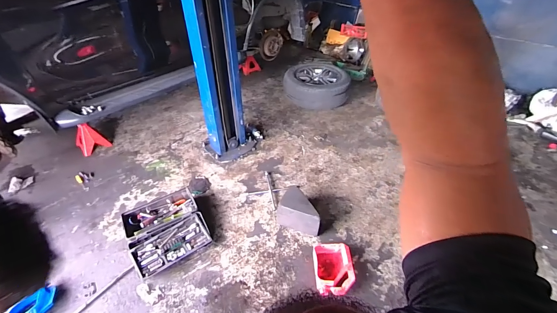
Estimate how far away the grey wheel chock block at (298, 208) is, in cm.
173.1
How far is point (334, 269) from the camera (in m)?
1.49
